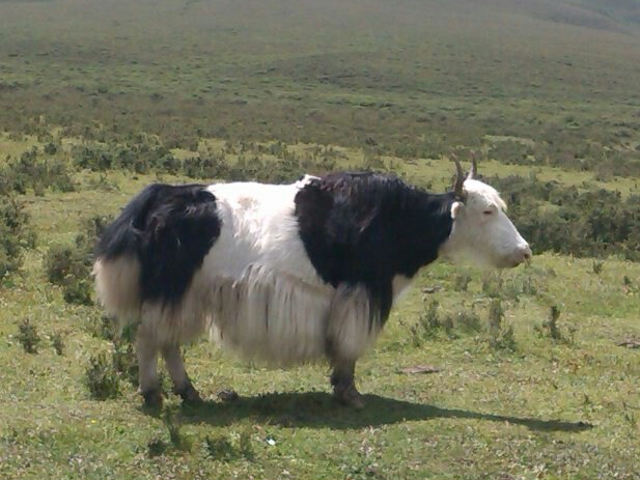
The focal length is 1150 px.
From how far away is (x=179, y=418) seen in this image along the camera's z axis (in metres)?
7.83

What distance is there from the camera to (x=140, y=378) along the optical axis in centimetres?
821

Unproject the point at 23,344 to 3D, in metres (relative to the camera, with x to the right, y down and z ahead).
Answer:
(-2.47, 0.87, 9.61)

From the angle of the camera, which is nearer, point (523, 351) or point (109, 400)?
point (109, 400)

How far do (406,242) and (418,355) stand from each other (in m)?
2.42

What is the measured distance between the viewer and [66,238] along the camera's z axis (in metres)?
15.3

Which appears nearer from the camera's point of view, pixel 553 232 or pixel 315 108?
pixel 553 232

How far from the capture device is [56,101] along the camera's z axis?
1896 inches

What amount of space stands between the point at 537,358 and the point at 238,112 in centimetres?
4218

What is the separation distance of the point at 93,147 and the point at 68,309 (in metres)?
15.2

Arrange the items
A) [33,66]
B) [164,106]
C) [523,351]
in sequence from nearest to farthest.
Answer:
[523,351] < [164,106] < [33,66]

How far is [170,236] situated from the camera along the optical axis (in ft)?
26.3

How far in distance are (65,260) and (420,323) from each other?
399cm

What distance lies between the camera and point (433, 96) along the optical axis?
71.1 meters

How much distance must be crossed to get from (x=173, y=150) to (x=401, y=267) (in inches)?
859

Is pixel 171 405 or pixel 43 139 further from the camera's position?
pixel 43 139

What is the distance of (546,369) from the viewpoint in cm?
1026

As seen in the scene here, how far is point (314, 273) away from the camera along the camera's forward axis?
8163mm

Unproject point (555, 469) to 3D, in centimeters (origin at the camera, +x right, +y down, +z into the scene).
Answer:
(142, 138, 696)

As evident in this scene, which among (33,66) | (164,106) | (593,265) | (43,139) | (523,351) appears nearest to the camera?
(523,351)

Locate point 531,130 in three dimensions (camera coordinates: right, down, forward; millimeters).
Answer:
(9514, -4944, 51925)

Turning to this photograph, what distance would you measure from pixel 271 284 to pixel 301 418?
95 centimetres

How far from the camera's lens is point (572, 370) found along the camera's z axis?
1019 centimetres
